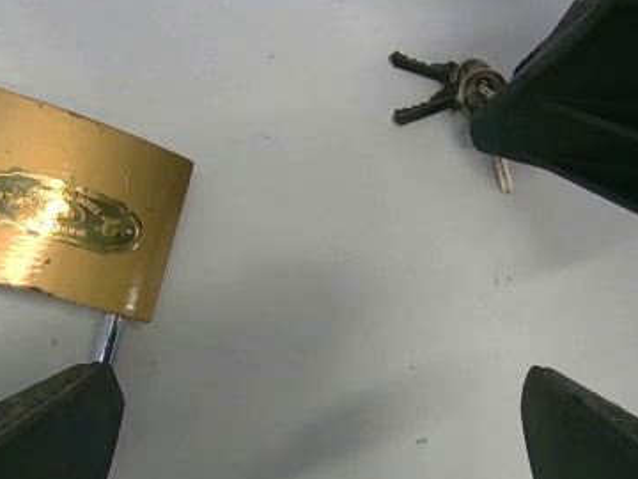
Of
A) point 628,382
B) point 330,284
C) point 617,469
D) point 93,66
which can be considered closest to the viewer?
point 617,469

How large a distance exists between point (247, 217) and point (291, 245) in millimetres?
16

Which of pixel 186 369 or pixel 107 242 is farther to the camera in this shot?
pixel 186 369

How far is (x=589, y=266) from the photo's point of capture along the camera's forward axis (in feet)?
0.868

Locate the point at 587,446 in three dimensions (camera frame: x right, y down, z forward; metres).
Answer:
(0.043, 0.033, 0.107)

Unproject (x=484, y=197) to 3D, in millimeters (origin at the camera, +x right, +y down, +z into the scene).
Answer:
(59, -14, 245)

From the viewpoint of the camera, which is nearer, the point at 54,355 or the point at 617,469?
the point at 617,469

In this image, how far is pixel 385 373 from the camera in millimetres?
221

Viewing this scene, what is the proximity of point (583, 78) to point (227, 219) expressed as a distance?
0.105 m

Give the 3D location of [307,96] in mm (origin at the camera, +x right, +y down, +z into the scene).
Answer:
(-3, -44, 219)

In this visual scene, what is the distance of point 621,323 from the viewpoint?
0.884 ft

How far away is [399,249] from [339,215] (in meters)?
0.024

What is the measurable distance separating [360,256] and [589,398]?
4.41 inches

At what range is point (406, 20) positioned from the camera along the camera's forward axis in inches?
9.37

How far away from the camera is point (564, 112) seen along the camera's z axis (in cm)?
19.6

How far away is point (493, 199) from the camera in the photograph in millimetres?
247

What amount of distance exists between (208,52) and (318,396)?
0.349 feet

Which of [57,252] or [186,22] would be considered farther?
[186,22]

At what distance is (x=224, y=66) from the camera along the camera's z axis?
0.682ft

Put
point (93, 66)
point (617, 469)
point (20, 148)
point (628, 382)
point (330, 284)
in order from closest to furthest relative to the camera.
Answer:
point (617, 469) < point (20, 148) < point (93, 66) < point (330, 284) < point (628, 382)

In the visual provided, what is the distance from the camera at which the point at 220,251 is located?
201 mm

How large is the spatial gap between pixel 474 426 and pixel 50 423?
0.157 m

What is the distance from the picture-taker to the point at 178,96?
0.659ft
